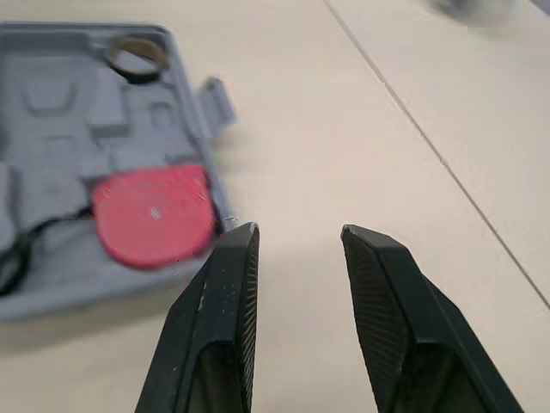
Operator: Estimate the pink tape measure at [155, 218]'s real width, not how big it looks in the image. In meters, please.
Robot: 0.056 m.
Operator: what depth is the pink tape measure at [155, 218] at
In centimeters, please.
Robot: 16.7 cm.
